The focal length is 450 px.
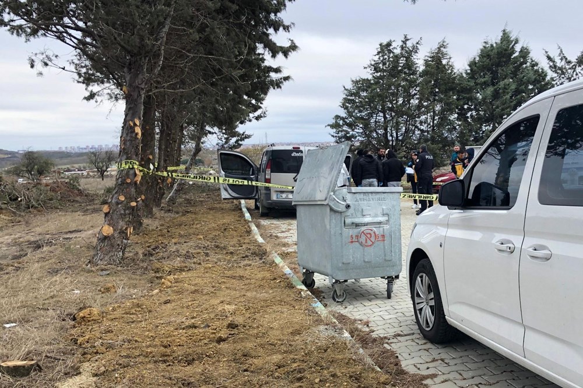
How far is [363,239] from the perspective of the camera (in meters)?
5.38

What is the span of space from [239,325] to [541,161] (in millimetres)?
3032

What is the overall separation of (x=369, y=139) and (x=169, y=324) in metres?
24.7

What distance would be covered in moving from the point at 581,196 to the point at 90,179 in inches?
1736

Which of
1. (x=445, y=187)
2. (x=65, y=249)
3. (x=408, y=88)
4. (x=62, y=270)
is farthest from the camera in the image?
(x=408, y=88)

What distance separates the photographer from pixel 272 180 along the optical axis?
13414 millimetres

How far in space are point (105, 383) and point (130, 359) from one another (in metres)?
0.39

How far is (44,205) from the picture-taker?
59.7 ft

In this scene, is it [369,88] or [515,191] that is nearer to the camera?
[515,191]

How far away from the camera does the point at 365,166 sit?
1204 cm

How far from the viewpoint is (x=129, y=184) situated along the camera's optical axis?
7.77m

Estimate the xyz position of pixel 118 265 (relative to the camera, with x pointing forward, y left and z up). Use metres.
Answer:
(7.36, 2.84, -1.17)

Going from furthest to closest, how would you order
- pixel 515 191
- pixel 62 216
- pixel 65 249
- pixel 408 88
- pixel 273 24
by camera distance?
pixel 408 88 → pixel 62 216 → pixel 273 24 → pixel 65 249 → pixel 515 191

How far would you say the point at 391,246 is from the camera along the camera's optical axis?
5535mm

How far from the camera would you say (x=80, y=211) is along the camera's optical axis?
17.0 meters

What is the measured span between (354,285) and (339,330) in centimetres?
236

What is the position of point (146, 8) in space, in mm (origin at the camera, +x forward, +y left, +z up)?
(7195, 2328, 2972)

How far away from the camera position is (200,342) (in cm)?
403

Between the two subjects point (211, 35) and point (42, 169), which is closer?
point (211, 35)

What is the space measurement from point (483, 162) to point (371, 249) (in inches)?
85.0

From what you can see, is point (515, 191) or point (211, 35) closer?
point (515, 191)

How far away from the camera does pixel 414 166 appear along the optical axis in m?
13.1

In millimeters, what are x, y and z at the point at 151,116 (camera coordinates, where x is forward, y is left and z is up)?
(12047, 3757, 2070)
